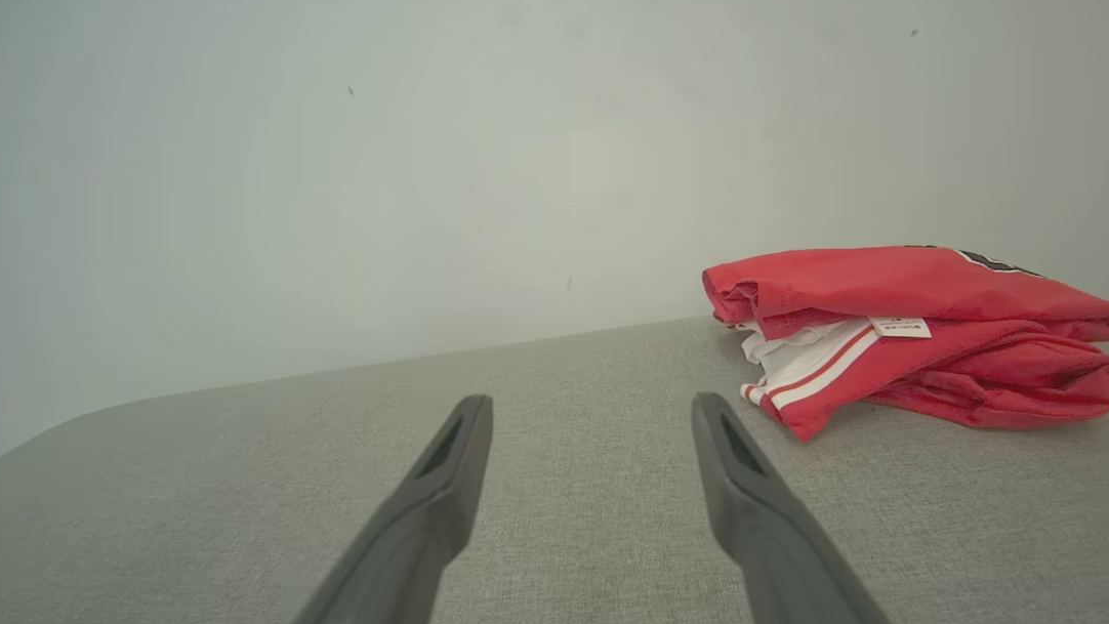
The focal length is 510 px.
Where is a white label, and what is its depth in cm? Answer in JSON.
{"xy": [893, 327], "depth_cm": 25.7}
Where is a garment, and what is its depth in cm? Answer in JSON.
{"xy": [1007, 370], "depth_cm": 24.2}
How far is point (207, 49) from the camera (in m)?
0.489
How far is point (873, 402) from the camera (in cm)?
27.9
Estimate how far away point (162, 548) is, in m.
0.253
